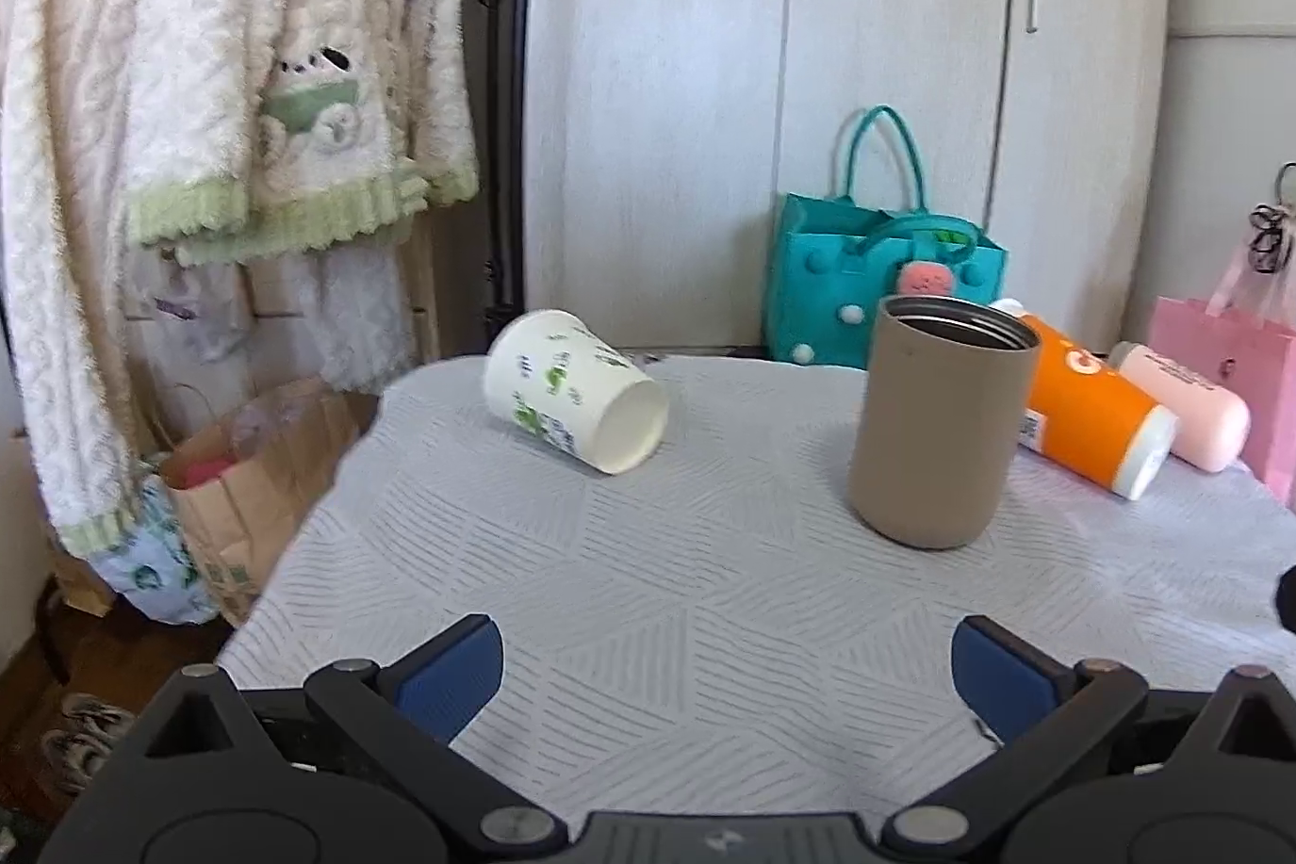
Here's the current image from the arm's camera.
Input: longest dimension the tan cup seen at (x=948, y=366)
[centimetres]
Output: I'd say 11.9 centimetres.
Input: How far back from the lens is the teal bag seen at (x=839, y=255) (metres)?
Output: Its depth is about 0.811 metres.
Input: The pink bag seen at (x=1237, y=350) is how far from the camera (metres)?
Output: Around 0.812 metres.
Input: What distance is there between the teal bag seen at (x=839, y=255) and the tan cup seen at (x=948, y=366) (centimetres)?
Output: 57.7 centimetres
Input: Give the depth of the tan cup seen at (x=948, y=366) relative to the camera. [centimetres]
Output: Close to 27.3 centimetres.
